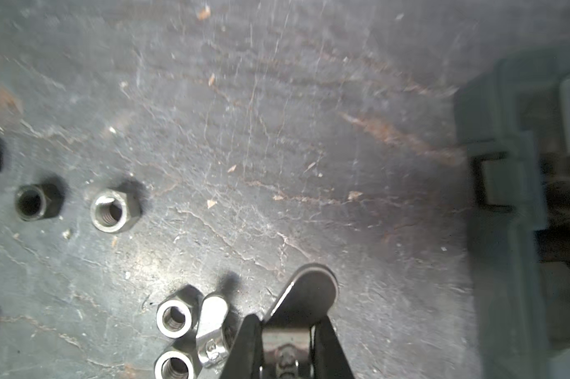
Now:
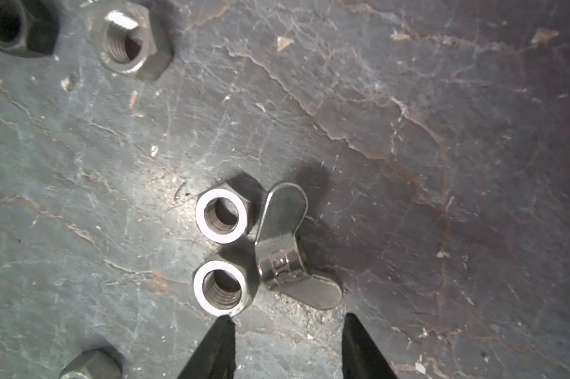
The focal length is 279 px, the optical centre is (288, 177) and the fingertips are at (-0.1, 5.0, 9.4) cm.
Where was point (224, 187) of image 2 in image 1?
[175, 298]
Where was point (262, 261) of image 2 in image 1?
[200, 348]
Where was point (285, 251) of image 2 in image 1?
[215, 340]
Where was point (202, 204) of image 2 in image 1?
[161, 312]
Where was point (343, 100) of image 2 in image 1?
[249, 235]
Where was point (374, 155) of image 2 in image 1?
[271, 268]
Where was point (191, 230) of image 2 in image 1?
[154, 329]
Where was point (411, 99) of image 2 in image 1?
[289, 232]
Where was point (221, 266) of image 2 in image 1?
[174, 354]
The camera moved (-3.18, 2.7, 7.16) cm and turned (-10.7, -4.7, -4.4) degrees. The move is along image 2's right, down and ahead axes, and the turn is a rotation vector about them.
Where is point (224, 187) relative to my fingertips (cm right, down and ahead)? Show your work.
Match in image 1: (175, 298)
Lens distortion: small, but non-square pixels can throw off triangulation
Depth by eye ≈ 10.8 cm
Right of the camera = (x − centre x) × depth / focal length = (224 − 288) × 10.8 / 279 = -2.5 cm
Down from the camera = (y − centre y) × depth / focal length = (187 − 177) × 10.8 / 279 = 0.4 cm
Offset = (right, down, depth) − fingertips = (-2.5, 0.4, 10.8) − (-0.1, 5.0, 9.4) = (-2.4, -4.6, 1.4) cm
If I closed now, would that point be between the fingertips? no
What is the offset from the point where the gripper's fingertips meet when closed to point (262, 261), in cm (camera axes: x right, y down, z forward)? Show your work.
Match in image 1: (200, 348)
Lens distortion: small
Corrected for the turn = (200, 348) rotated by (10.7, 4.7, 4.4) degrees = (221, 275)
Parallax in x = 221 − 262 = -41 px
Pixels from centre = 221 − 288 = -67 px
Depth = (focal length × move right − pixels from centre × move ahead) / parallax = (279 × (-3.18) − (-67) × 7.16) / (-41) = (-887.22 − (-479.72)) / (-41) = -407.5 / (-41) = 9.9 cm
Right of the camera ≈ -0.9 cm
Down from the camera ≈ 2.8 cm
Offset = (right, down, depth) − fingertips = (-0.9, 2.8, 9.9) − (-0.1, 5.0, 9.4) = (-0.8, -2.2, 0.5) cm
If I closed now, would that point be between the fingertips? maybe
